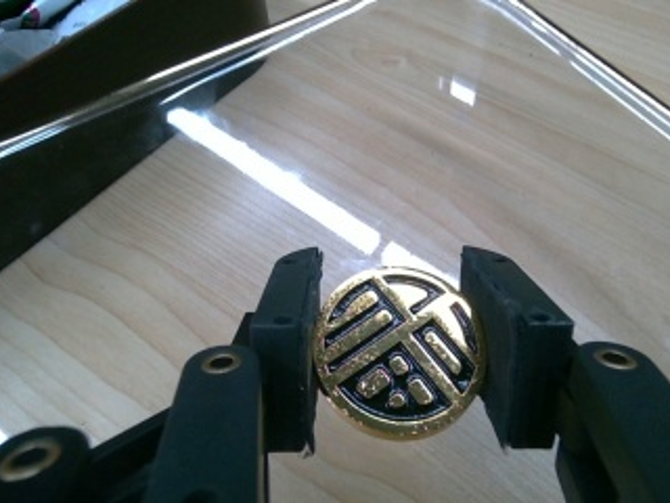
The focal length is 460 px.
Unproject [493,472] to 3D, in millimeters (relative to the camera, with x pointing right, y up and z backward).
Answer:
(51, -71, -143)

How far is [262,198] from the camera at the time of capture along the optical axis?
0.661 ft

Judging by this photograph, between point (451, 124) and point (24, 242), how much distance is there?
0.195m

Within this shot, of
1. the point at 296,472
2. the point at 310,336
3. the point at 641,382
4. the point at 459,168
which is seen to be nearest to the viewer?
the point at 641,382

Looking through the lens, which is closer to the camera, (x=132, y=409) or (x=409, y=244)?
(x=132, y=409)

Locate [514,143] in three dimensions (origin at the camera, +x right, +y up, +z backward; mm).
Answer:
(85, 51, -213)

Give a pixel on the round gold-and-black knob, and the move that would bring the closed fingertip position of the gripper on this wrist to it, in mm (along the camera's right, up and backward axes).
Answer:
[396,351], offset (-2, -10, 27)

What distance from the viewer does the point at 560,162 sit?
206 mm

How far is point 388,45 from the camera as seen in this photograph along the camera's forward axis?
0.253 m

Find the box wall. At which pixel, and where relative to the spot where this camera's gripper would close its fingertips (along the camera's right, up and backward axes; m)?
(45,95), offset (-0.116, 0.064, -0.052)

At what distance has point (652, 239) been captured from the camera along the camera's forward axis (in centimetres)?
18.4

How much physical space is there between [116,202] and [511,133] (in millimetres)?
186

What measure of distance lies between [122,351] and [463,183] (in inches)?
6.09

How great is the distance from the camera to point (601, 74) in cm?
23.6

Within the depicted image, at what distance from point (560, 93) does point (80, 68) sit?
21.9cm

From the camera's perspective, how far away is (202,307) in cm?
17.6

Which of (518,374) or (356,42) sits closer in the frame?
(518,374)

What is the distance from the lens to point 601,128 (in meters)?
0.216

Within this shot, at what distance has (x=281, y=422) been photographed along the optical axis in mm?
75
